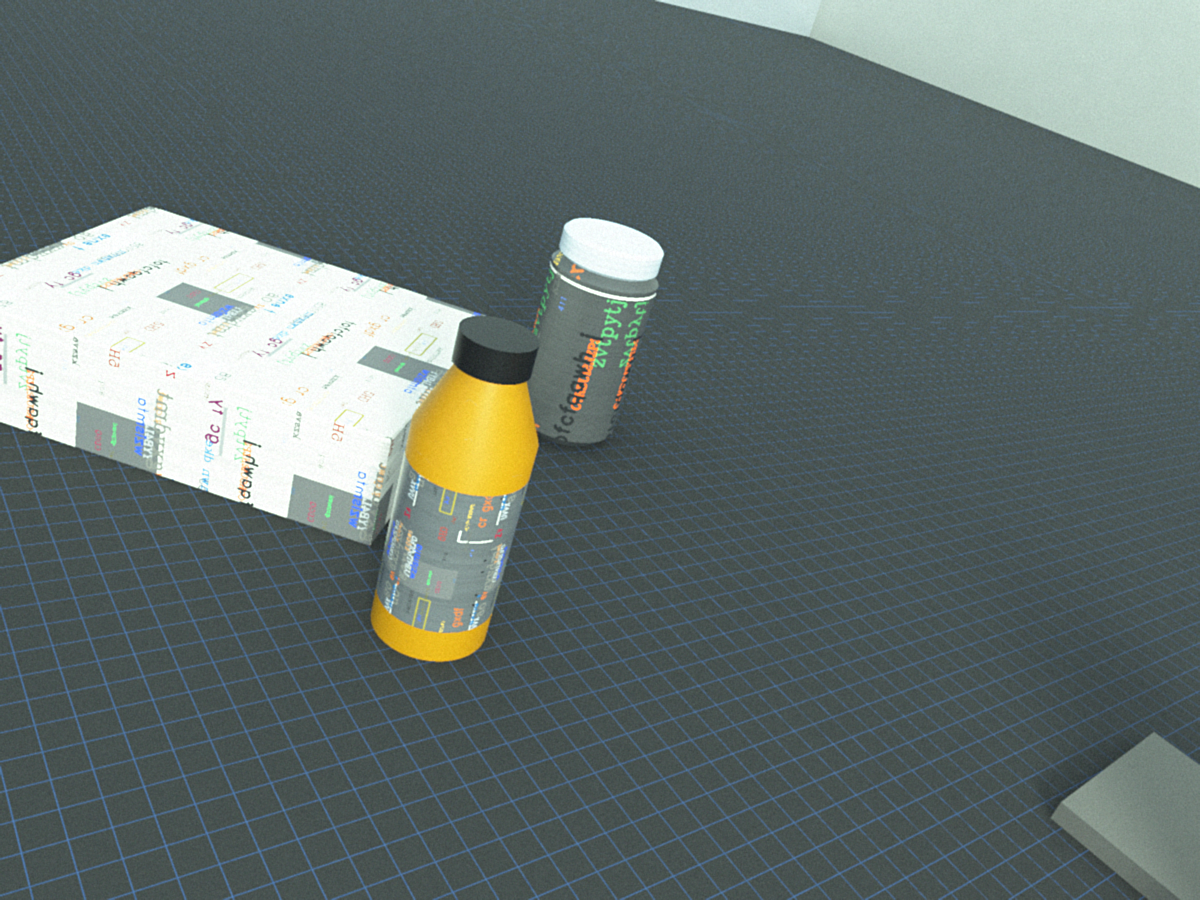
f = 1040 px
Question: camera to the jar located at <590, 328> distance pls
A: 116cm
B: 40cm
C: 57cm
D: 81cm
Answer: C

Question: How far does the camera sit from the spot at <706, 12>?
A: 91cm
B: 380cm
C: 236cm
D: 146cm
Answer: B

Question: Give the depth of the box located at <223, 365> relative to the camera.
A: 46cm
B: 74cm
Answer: A

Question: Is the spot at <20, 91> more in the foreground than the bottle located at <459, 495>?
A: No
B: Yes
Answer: A

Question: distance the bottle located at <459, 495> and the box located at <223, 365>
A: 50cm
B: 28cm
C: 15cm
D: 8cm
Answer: C

